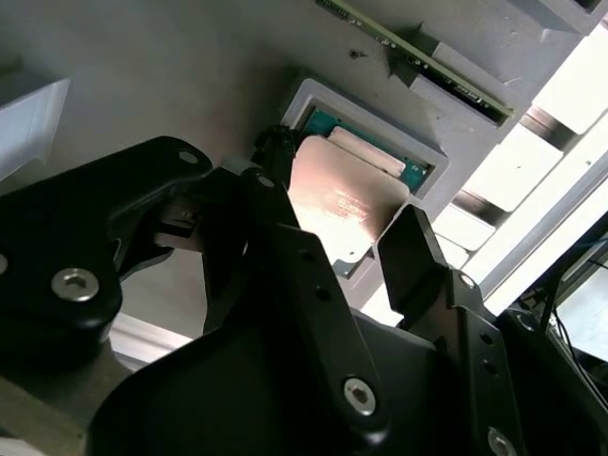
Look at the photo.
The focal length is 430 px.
### Of point (192, 160) and the cpu located at (343, 193), which lies nearer to the camera?
A) point (192, 160)
B) the cpu located at (343, 193)
A) point (192, 160)

### what depth is point (344, 54) at
A) 0.082 m
B) 0.136 m
C) 0.227 m
D) 0.378 m
B) 0.136 m

### If you stretched a string from point (392, 372) straight to the cpu located at (343, 193), how long would it be?
A) 0.079 m
B) 0.153 m
A) 0.079 m

### How much larger is the depth of point (45, 151) than that of point (392, 372)?
A) 0.135 m
B) 0.070 m
C) 0.037 m
D) 0.019 m
B) 0.070 m

